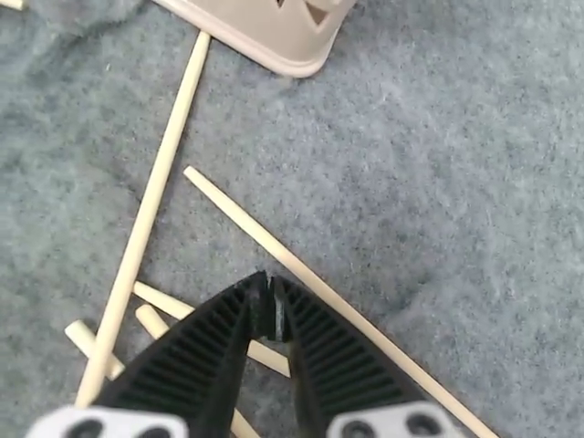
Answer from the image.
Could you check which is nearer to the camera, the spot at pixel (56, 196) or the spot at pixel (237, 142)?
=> the spot at pixel (56, 196)
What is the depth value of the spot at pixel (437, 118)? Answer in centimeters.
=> ~20.5 centimeters
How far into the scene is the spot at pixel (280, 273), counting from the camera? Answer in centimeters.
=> ~16.1 centimeters
